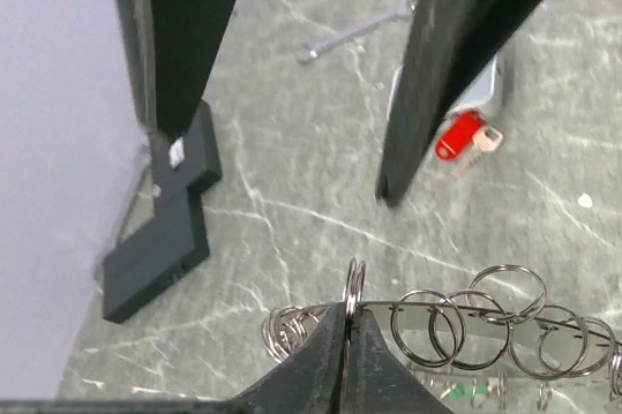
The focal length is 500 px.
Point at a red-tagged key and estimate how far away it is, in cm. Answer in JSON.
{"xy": [458, 136], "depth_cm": 43.2}
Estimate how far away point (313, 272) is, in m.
0.476
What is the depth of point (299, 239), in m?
0.503
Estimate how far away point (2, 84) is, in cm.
61.1
